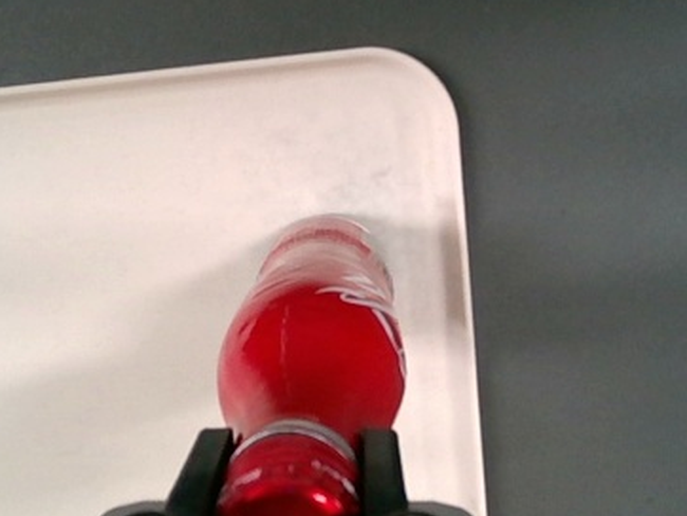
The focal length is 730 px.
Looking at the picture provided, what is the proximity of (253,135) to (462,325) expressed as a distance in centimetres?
11.7

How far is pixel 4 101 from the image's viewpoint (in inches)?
11.33

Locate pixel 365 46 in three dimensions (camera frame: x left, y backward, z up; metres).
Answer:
(-0.009, -0.286, 0.084)

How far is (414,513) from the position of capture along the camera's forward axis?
11.4 centimetres

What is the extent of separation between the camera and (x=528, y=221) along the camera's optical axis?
0.302 meters

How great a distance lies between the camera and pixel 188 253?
30.2 cm

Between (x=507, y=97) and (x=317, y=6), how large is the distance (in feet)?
0.275

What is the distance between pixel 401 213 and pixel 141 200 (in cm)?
10.6

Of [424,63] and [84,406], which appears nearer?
[424,63]

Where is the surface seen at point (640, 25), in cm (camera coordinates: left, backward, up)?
(-11.7, -28.5, 9.2)

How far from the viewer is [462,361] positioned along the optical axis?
31.2cm

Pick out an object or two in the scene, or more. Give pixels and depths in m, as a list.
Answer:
- bottle (308, 355): 0.163 m

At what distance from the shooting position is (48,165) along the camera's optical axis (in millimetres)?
294

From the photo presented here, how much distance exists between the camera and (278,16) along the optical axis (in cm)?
28.3

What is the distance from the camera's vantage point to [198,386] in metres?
0.314

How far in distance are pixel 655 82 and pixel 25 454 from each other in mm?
308

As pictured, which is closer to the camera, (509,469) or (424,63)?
(424,63)
